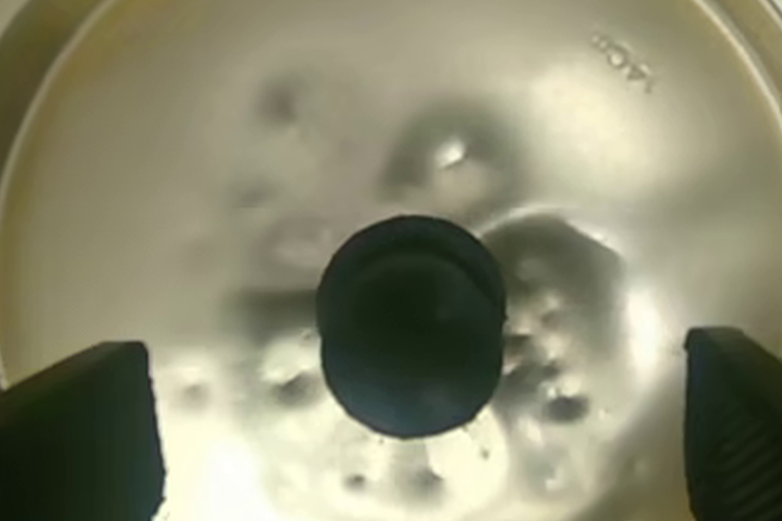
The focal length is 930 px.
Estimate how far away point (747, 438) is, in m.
0.093
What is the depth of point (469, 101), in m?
0.142
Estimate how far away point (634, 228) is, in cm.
14.6
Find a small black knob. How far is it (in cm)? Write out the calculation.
Location: (412, 292)
Endpoints: (319, 326), (501, 326)
Size in the image = 501 - 319 = 182 px
Real size ≈ 2.4 cm
Depth = focal length · real size / size in the image = 930 · 2.4 / 182 = 12.3 cm
